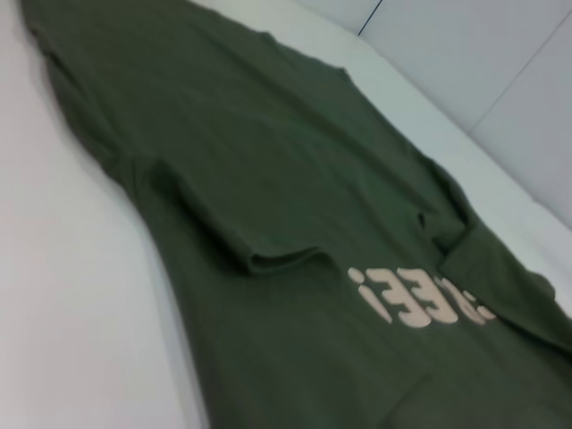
Checking: how far is point (x=495, y=408) from my camera right now, in centimeters? Answer: 35.0 cm
What's the depth to point (x=492, y=237), in centimeters? Answer: 48.7 cm
Tell me the distance between point (x=395, y=88) and point (x=492, y=237). Report lengths in centimeters. Answer: 60.8 cm
Please tell me the depth of point (x=513, y=281) as seen from the camera. Report lengths in centimeters. Answer: 47.8 cm
